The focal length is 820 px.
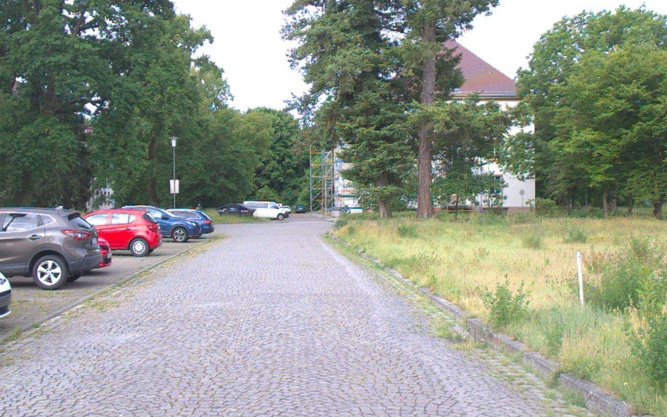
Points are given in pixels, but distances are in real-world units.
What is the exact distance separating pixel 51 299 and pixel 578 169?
4523 centimetres

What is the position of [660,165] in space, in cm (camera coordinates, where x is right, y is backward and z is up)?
(2096, -5306, 261)

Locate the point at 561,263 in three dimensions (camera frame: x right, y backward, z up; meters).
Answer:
(5.41, -19.62, -1.26)

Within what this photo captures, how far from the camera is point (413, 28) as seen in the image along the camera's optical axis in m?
47.0

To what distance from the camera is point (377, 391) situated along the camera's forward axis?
271 inches

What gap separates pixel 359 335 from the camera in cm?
1003

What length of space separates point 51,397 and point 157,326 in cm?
427

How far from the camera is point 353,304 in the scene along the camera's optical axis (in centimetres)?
1328

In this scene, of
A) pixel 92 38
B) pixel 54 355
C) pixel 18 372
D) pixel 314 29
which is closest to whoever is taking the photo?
pixel 18 372

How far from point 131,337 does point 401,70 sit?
44.0 meters

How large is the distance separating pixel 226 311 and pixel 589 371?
20.9 feet

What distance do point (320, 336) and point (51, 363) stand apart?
10.1 ft

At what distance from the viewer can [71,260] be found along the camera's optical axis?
16629mm

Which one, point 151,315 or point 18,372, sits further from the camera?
point 151,315

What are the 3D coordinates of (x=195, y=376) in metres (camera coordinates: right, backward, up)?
(-1.26, -7.53, -1.46)

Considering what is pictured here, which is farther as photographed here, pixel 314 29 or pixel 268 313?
pixel 314 29

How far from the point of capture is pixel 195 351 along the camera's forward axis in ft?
29.6

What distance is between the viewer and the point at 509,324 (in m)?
9.92

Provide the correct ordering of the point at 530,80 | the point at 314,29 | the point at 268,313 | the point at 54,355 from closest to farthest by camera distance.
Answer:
the point at 54,355 → the point at 268,313 → the point at 314,29 → the point at 530,80

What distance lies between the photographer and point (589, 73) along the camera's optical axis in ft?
183

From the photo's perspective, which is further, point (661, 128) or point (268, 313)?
point (661, 128)

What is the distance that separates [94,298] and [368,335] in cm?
716

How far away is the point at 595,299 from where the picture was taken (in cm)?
993
